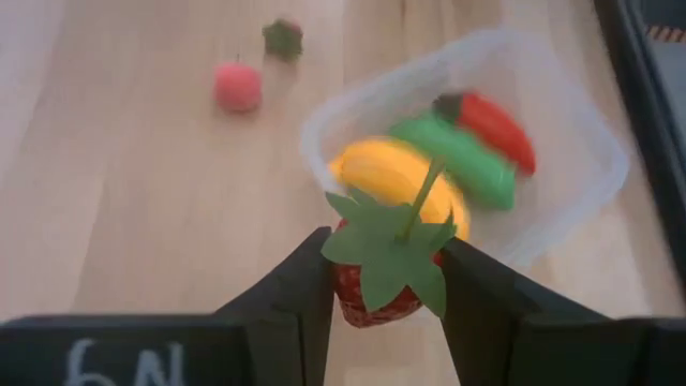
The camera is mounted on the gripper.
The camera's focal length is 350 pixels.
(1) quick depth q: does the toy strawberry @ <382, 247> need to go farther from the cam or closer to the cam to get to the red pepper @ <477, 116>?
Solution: farther
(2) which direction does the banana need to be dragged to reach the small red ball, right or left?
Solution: left
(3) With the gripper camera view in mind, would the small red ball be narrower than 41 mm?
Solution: yes
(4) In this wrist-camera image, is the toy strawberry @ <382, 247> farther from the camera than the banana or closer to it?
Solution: closer
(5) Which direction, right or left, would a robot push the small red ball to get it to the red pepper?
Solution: right
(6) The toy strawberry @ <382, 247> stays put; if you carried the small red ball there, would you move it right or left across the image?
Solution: right
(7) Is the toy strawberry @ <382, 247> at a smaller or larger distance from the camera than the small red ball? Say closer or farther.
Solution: closer
